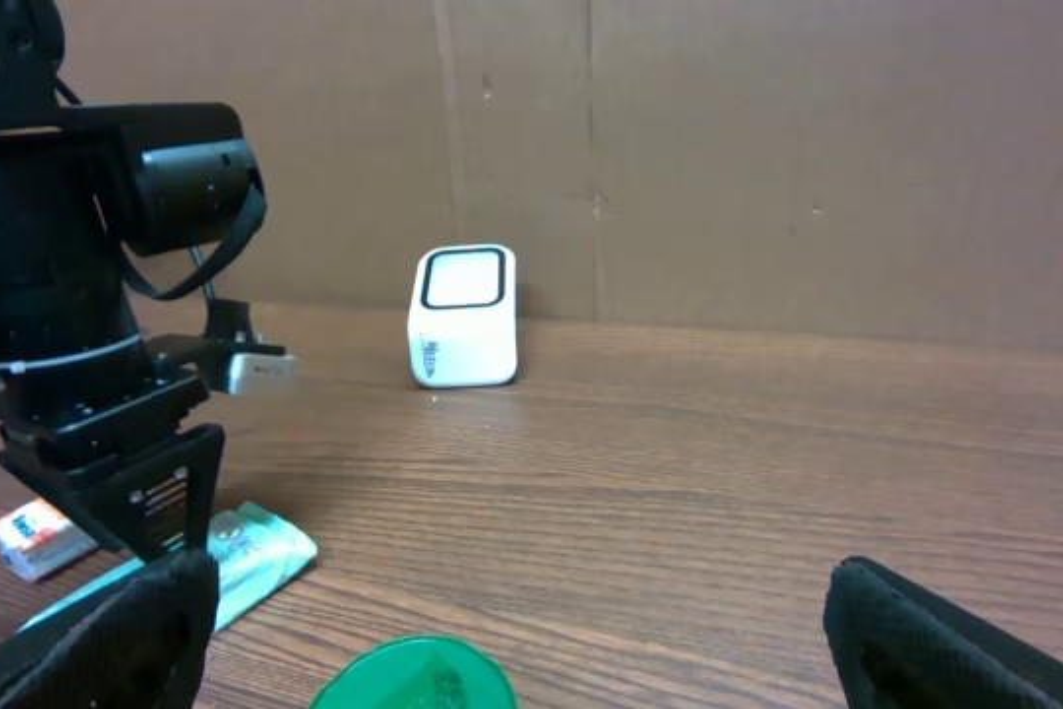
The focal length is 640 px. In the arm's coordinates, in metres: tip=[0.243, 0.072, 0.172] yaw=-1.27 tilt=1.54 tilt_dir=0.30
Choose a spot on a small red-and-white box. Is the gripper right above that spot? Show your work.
Small red-and-white box: at (38, 536)
Where the gripper would land: below the image
Error right in the image ≈ -0.290 m
Error up in the image ≈ 0.205 m
Image right, in the arm's axes = (cos(yaw), sin(yaw)) = (cos(-1.27), sin(-1.27)) = (0.296, -0.955)
Image up, in the arm's axes = (-sin(yaw), cos(yaw)) = (0.955, 0.296)
Move = error right × image right + error up × image up = -0.290 × (0.296, -0.955) + 0.205 × (0.955, 0.296) = (0.110, 0.338) m
Target = tip + move = (0.243, 0.072) + (0.110, 0.338) = (0.353, 0.410) m
Length of the move = √(0.110² + 0.338²) = 0.355 m
Lined up (within 0.02 m)? 0.355 ≥ 0.02, so no
